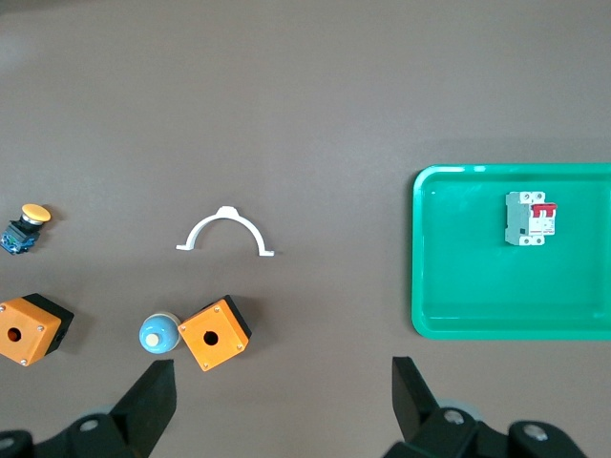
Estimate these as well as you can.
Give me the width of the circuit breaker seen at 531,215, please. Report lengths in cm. 6.3 cm
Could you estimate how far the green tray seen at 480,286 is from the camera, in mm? 577 mm
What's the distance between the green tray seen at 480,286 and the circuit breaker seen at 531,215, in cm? 13.8 cm
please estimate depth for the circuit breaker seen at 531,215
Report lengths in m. 0.500 m
